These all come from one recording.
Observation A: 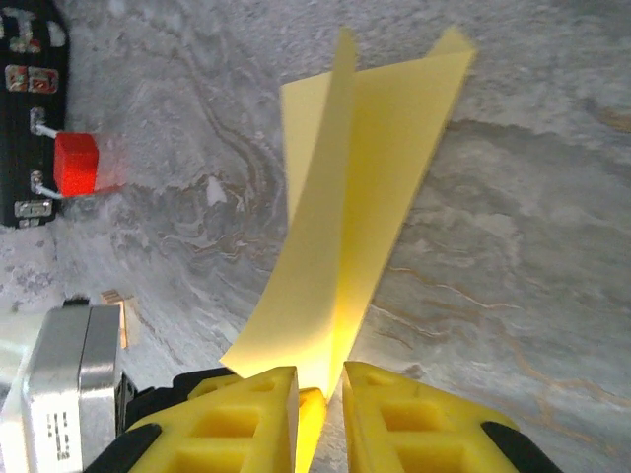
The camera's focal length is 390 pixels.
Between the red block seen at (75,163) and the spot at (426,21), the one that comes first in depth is the spot at (426,21).
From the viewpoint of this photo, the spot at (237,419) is 7 centimeters away.
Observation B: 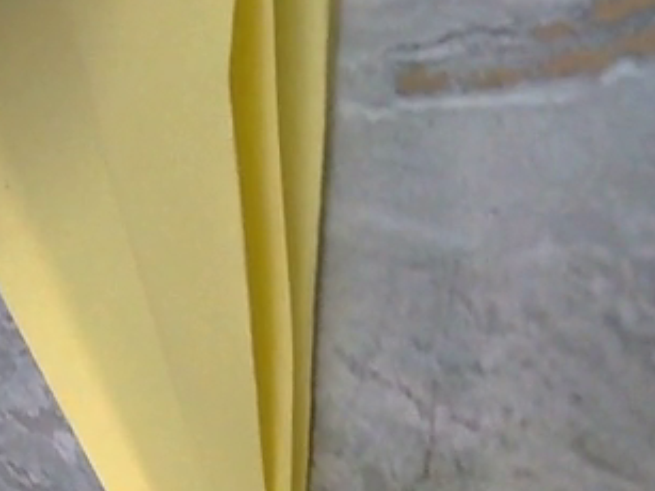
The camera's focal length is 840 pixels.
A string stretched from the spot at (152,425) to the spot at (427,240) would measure 4 centimeters.
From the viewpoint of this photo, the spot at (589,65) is 6 centimeters away.
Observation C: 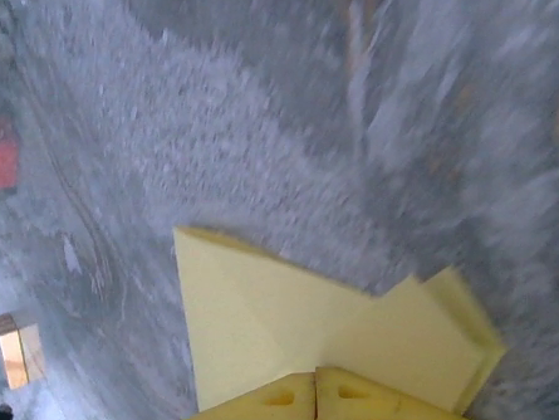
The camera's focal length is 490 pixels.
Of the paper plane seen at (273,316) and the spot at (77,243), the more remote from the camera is the spot at (77,243).
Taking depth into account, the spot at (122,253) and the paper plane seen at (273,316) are 9 centimeters apart.
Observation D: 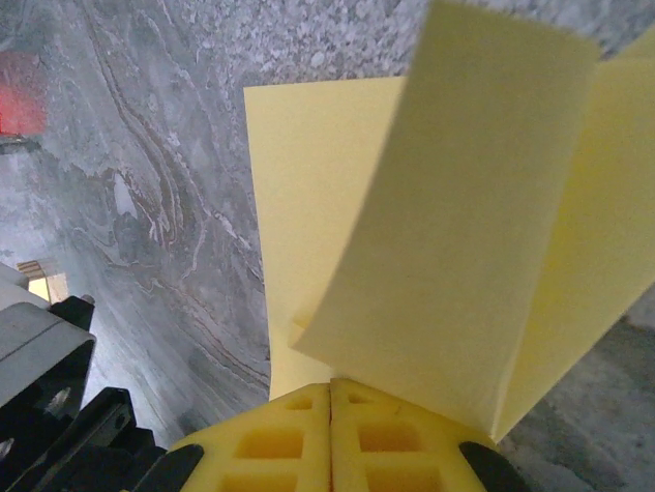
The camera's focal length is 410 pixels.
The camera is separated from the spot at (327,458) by 6 centimeters.
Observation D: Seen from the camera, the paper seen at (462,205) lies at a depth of 6 centimeters.
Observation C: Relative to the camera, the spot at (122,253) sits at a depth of 17 centimeters.
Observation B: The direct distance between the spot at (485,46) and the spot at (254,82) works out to 2 centimeters.
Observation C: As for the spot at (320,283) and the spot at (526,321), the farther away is the spot at (320,283).
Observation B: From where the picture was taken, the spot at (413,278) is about 7 centimeters away.
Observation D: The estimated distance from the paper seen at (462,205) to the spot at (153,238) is 13 centimeters.
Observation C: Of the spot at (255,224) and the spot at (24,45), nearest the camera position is the spot at (255,224).
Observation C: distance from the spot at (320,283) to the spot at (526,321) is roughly 4 centimeters
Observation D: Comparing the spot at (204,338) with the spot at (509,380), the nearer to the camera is the spot at (509,380).
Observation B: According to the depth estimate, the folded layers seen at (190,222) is 8 centimeters from the camera.
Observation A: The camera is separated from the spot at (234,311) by 24 centimeters.
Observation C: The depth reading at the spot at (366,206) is 8 centimeters.
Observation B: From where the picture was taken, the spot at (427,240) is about 7 centimeters away.
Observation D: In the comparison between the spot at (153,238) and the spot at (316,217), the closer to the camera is the spot at (316,217).
